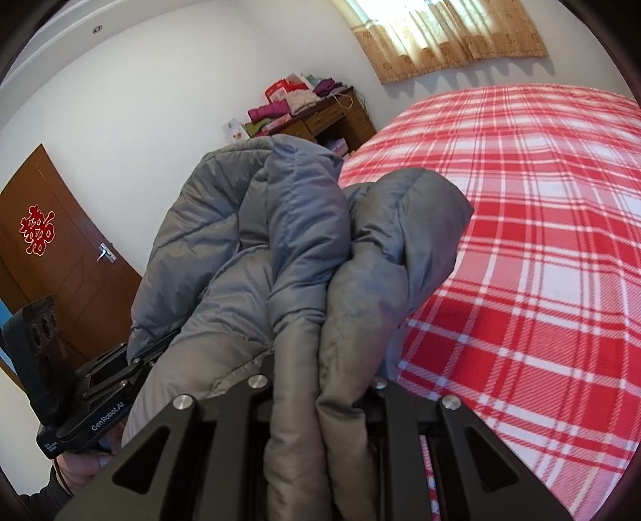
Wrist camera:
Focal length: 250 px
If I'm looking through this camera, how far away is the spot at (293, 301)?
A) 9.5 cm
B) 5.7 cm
A) 9.5 cm
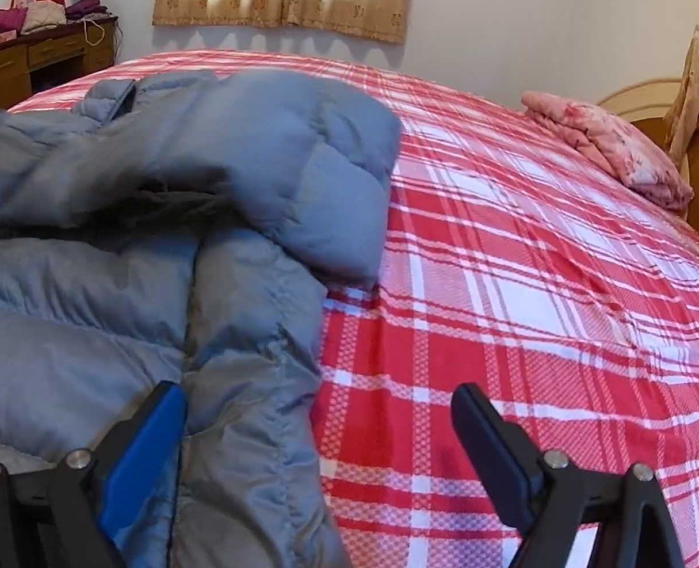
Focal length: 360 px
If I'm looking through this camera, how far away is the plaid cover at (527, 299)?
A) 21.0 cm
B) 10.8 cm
A) 21.0 cm
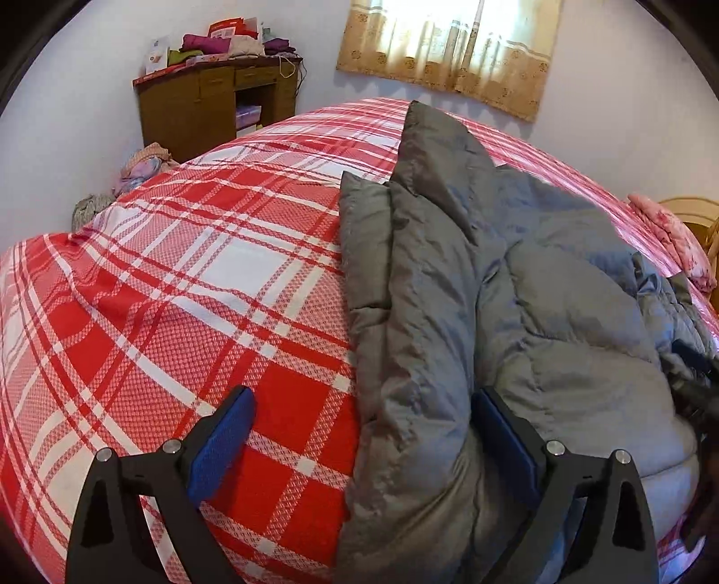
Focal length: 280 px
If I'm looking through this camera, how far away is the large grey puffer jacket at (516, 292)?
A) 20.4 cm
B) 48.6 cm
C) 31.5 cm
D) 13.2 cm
D) 13.2 cm
